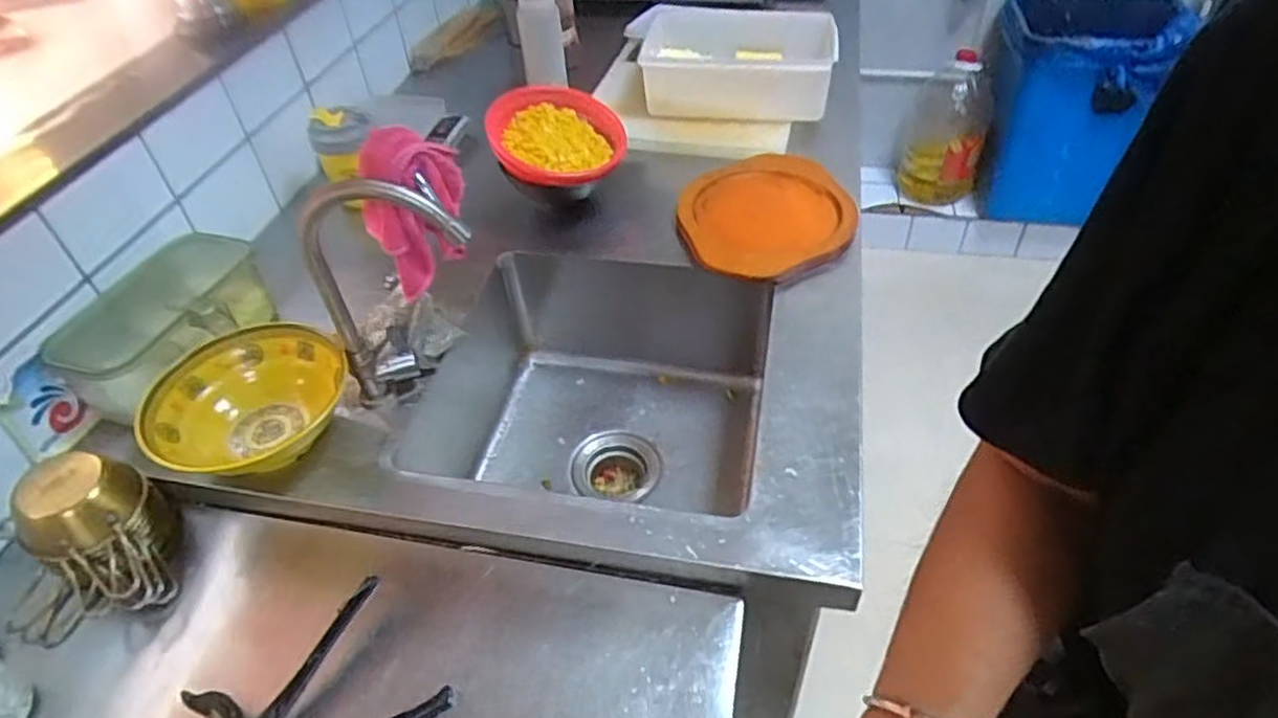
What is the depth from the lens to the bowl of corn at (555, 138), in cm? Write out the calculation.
Edges: (488, 142), (628, 142)
True size parallel to the image plane ≈ 18.8 cm
Size in the image = 628 - 488 = 140 px
Focal length ≈ 750 px
Depth = focal length * true size / size in the image = 750 * 18.8 / 140 = 100.7 cm
